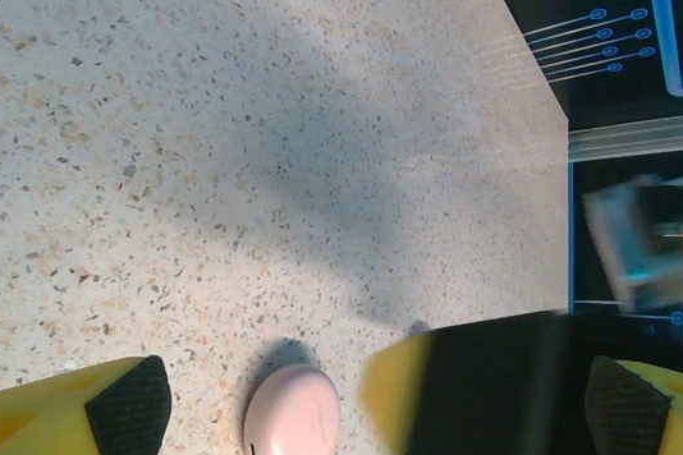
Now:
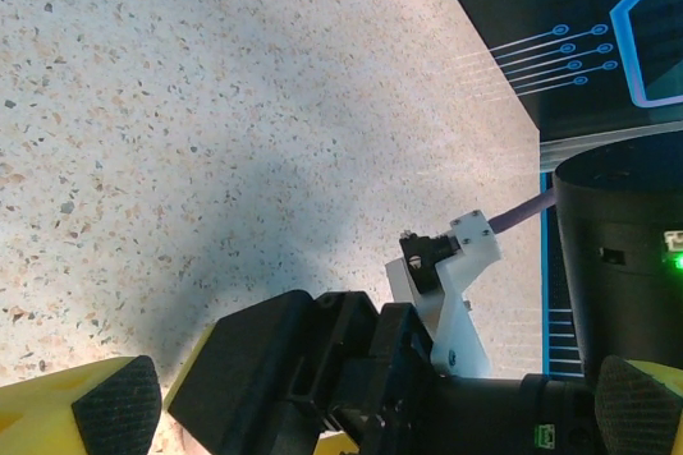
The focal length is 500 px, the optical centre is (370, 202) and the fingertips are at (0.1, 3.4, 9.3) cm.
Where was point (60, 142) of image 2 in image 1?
[123, 103]
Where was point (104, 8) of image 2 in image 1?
out of view
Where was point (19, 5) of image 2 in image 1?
out of view
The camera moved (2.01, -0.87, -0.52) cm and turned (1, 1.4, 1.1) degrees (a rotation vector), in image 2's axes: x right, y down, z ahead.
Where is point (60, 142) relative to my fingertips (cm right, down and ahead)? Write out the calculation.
Match in image 1: (123, 103)
Lens distortion: small
With the camera's turn undone = (123, 103) rotated by (-1, -1.4, -1.1) degrees = (107, 116)
Disparity in x = 107 - 60 = 47 px
Pixels from centre = 107 - 370 = -263 px
Depth = (focal length · move right - pixels from centre · move ahead) / disparity = (500 · 2.01 - (-263) · (-0.52)) / 47 = (1005 - 136.76) / 47 = 868.24 / 47 = 18.5 cm
Right of the camera ≈ -11.7 cm
Down from the camera ≈ -2.2 cm
Offset = (right, down, depth) - fingertips = (-11.7, -2.2, 18.5) - (0.1, 3.4, 9.3) = (-11.8, -5.6, 9.2) cm
Between the fingers? no
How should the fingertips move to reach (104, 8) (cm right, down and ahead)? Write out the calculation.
Match in image 1: out of view, so can't triangulate
Depth by eye ≈ 19.8 cm
Right of the camera ≈ -10.7 cm
Down from the camera ≈ -7.8 cm
Offset = (right, down, depth) - fingertips = (-10.7, -7.8, 19.8) - (0.1, 3.4, 9.3) = (-10.8, -11.2, 10.5) cm
Between the fingers? no
